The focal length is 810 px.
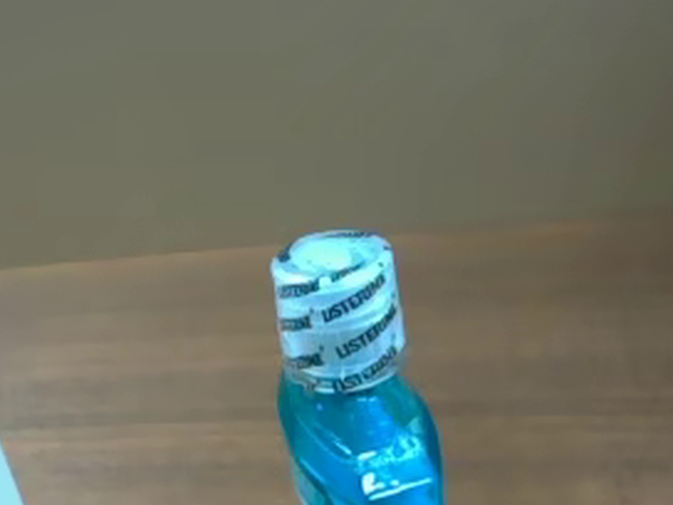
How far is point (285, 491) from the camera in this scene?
38.1 cm

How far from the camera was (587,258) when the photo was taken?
1.832 feet

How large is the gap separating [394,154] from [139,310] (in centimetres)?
21.8

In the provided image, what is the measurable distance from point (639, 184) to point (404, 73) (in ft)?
0.622

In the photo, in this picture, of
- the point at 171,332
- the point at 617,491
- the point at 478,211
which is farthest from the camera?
the point at 478,211

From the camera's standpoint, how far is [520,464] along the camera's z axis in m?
0.381

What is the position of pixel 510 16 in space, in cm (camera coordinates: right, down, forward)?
(11.5, -15.8, 55.0)

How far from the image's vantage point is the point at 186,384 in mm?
474

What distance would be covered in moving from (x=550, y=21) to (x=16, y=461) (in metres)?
0.434

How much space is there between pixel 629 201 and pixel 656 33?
12.2 centimetres

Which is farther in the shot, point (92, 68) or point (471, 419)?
point (92, 68)

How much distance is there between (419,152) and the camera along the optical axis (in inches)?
23.54

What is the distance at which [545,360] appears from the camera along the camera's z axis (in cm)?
45.4

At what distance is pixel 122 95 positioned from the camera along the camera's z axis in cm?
58.8

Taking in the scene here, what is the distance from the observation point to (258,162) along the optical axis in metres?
0.608

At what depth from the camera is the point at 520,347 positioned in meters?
0.470

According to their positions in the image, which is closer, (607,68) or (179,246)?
(607,68)

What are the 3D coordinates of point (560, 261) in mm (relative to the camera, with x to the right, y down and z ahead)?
(150, 6, 559)

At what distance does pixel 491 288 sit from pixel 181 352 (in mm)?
205

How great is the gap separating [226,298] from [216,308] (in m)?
0.013

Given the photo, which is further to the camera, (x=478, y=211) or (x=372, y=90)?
(x=478, y=211)

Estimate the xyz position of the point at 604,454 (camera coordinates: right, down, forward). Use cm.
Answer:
(12.3, 9.3, 38.0)

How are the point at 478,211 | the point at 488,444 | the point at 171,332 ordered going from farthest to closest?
the point at 478,211 → the point at 171,332 → the point at 488,444
